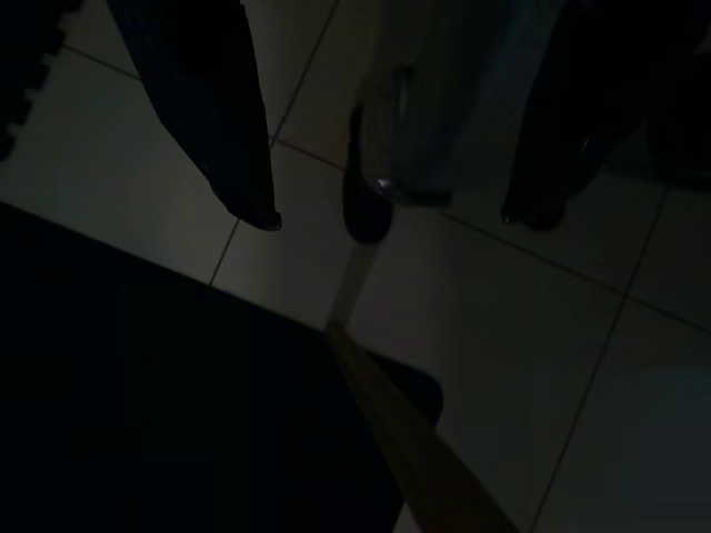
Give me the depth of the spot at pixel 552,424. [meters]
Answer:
~0.693 m
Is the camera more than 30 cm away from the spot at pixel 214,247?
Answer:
yes
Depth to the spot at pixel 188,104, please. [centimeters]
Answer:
~7.3 cm
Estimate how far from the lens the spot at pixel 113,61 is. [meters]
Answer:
~0.630 m
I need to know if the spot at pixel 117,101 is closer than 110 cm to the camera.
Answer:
yes
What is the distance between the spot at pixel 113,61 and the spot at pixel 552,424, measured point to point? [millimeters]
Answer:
~864 mm
